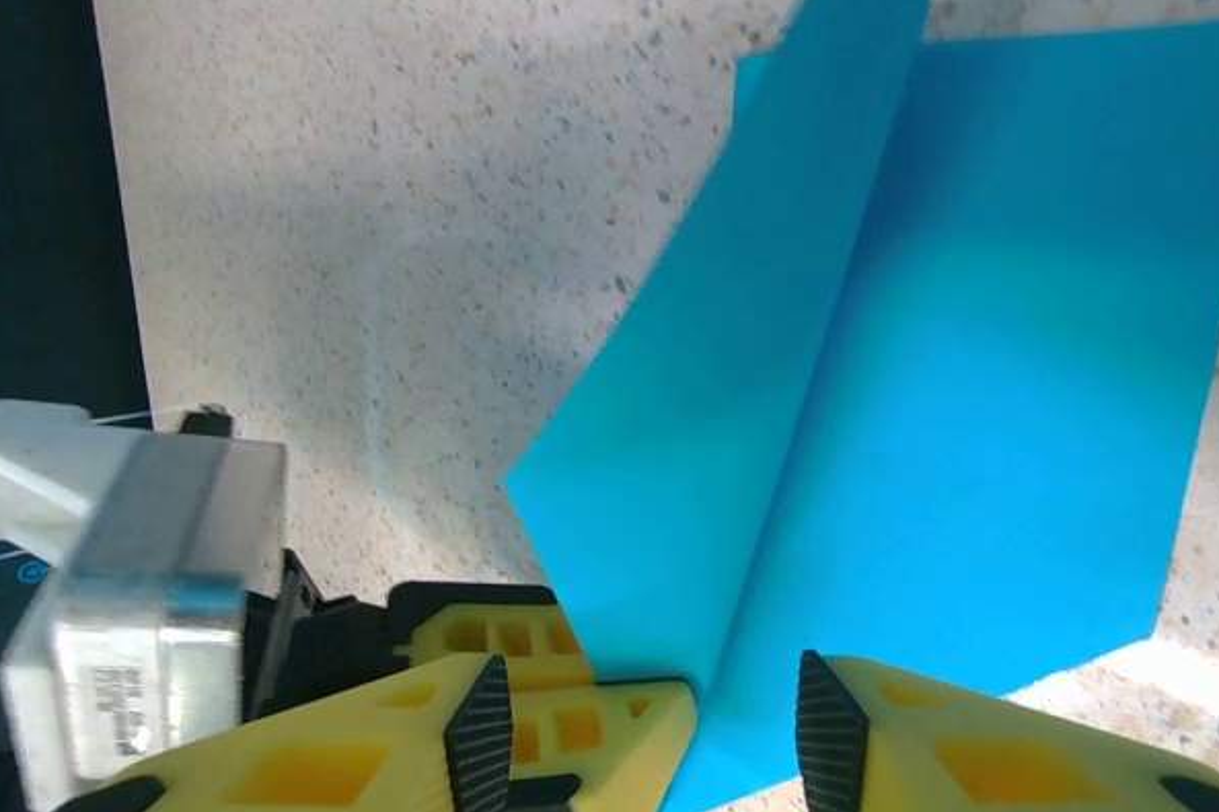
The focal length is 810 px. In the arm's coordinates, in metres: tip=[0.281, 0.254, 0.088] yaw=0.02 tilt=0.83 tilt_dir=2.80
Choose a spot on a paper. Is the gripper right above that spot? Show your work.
Paper: pixel (882, 422)
Going straight down, the gripper lands at: (965, 520)
Offset right in the image ~ -0.017 m
Offset up in the image ~ 0.016 m
Image right, in the arm's axes = (cos(yaw), sin(yaw)) = (cos(0.02), sin(0.02)) = (1.000, 0.020)
Image up, in the arm's axes = (-sin(yaw), cos(yaw)) = (-0.020, 1.000)
Move = offset right * image right + offset up * image up = -0.017 * (1.000, 0.020) + 0.016 * (-0.020, 1.000) = (-0.017, 0.016) m
New position = tip + move = (0.281, 0.254) + (-0.017, 0.016) = (0.264, 0.270) m
Distance to move = sqrt((-0.017)**2 + 0.016**2) = 0.023 m
Lined up (within 0.02 m)? 0.023 >= 0.02, so no
